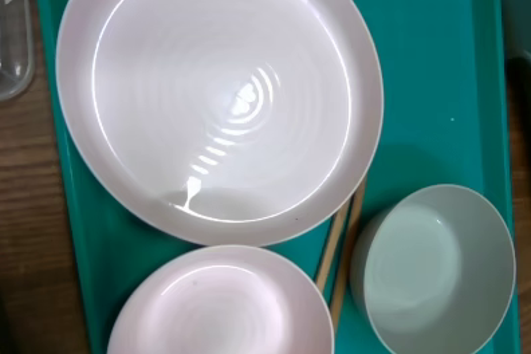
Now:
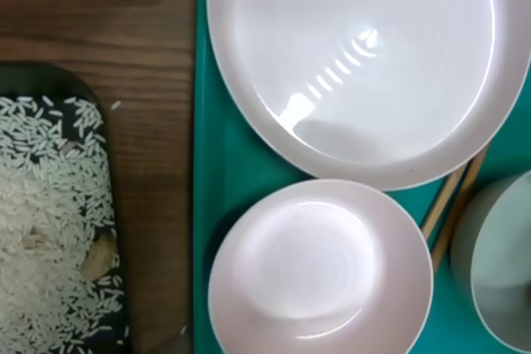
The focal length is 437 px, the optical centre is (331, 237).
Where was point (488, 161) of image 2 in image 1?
[367, 196]
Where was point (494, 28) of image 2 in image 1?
[346, 79]
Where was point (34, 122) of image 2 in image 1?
out of view
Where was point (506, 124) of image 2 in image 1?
[378, 159]
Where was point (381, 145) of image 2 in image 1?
[263, 201]
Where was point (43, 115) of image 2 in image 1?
out of view
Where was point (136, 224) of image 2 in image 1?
[26, 324]
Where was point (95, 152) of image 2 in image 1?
out of view
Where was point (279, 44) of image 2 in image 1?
[144, 125]
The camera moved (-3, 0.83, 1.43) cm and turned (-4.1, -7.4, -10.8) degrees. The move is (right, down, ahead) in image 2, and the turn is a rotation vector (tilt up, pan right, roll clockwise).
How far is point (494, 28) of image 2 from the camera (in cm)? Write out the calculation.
Same point in image 1: (346, 79)
Lens distortion: small
Corrected for the turn = (346, 79) rotated by (4.1, 7.4, 10.8) degrees = (438, 51)
Shift in x = 438 − 494 = -56 px
Pixels from centre = 438 − 331 = 107 px
Depth = (focal length × move right − pixels from centre × move ahead) / shift = (437 × (-3) − 107 × 1.43) / (-56) = (-1311 − 153.01) / (-56) = -1464.01 / (-56) = 26.1 cm
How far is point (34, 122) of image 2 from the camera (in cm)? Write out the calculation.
Same point in image 1: out of view, so can't triangulate
Depth by eye ≈ 22.1 cm
